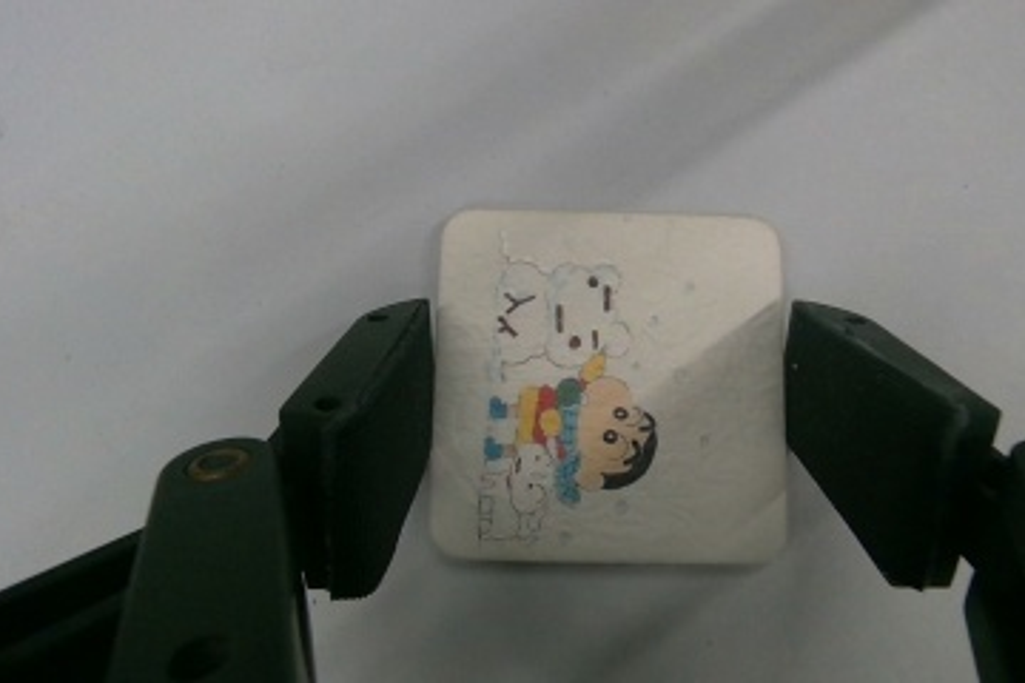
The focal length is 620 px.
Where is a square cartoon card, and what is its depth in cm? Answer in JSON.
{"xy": [607, 451], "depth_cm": 10.1}
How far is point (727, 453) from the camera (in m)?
0.102
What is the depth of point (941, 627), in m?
0.103
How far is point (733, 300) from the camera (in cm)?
10.6
